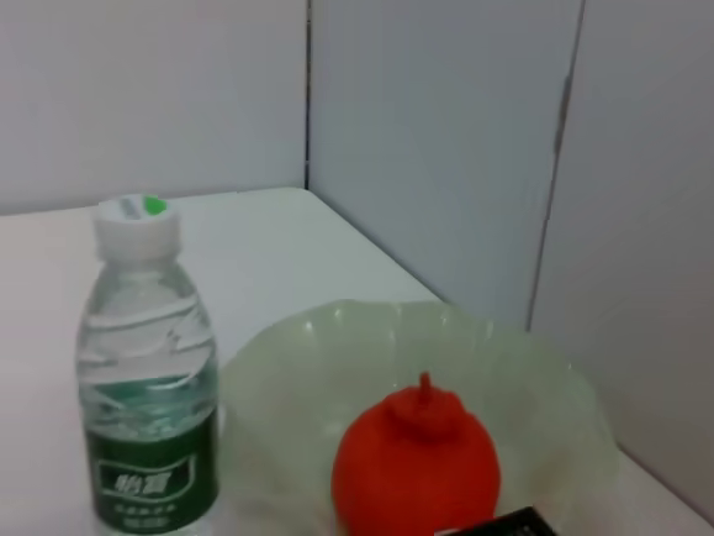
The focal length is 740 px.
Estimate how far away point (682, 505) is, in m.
0.435
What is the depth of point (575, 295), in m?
0.491
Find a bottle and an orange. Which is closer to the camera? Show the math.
Bottle: at (148, 399), depth ~ 31.6 cm
Orange: at (417, 467), depth ~ 36.8 cm
Depths: 31.6 < 36.8
Closer to the camera: bottle
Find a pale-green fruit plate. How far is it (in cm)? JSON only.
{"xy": [555, 408], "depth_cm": 43.9}
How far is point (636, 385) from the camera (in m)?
0.456
